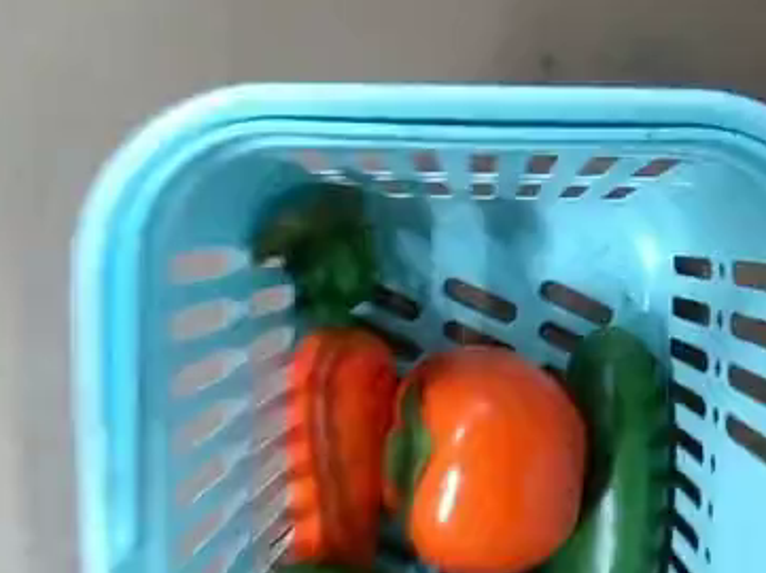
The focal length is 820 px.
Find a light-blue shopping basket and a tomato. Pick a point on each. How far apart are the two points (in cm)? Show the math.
Light-blue shopping basket: pixel (692, 221), depth ~ 29.2 cm
Tomato: pixel (486, 446), depth ~ 28.3 cm
Gap across the image ~ 10.8 cm
Depth gap = 29.2 - 28.3 = 0.9 cm
Distance = sqrt(gap across the image**2 + depth gap**2) = sqrt(10.8**2 + 0.9**2) = 10.8 cm
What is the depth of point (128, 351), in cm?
20.4
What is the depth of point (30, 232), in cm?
35.4
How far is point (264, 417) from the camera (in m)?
0.305
